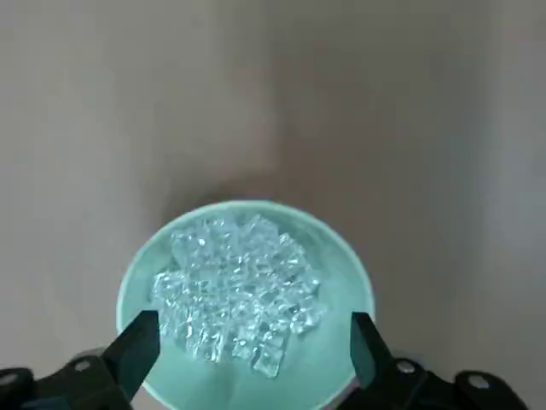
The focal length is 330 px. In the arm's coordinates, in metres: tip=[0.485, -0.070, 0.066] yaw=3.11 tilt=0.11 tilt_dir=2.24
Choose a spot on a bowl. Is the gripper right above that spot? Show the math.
Bowl: pixel (340, 375)
Spot straight below the gripper: (256, 274)
Offset right in the image ≈ 0.045 m
Offset up in the image ≈ -0.046 m
Image right, in the arm's axes = (cos(yaw), sin(yaw)) = (cos(3.11), sin(3.11)) = (-1.000, 0.032)
Image up, in the arm's axes = (-sin(yaw), cos(yaw)) = (-0.032, -1.000)
Move = offset right * image right + offset up * image up = 0.045 * (-1.000, 0.032) + (-0.046) * (-0.032, -1.000) = (-0.044, 0.047) m
Goal = tip + move = (0.485, -0.070) + (-0.044, 0.047) = (0.441, -0.023) m
Distance to move = sqrt((-0.044)^2 + 0.047^2) = 0.064 m
Lined up (within 0.02 m)? 0.064 >= 0.02, so no
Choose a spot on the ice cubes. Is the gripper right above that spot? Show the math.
Ice cubes: pixel (238, 282)
Spot straight below the gripper: (256, 274)
Offset right in the image ≈ -0.012 m
Offset up in the image ≈ -0.005 m
Image right, in the arm's axes = (cos(yaw), sin(yaw)) = (cos(3.11), sin(3.11)) = (-1.000, 0.032)
Image up, in the arm's axes = (-sin(yaw), cos(yaw)) = (-0.032, -1.000)
Move = offset right * image right + offset up * image up = -0.012 * (-1.000, 0.032) + (-0.005) * (-0.032, -1.000) = (0.012, 0.005) m
Goal = tip + move = (0.485, -0.070) + (0.012, 0.005) = (0.497, -0.065) m
Distance to move = sqrt(0.012^2 + 0.005^2) = 0.013 m
Lined up (within 0.02 m)? 0.013 < 0.02, so yes
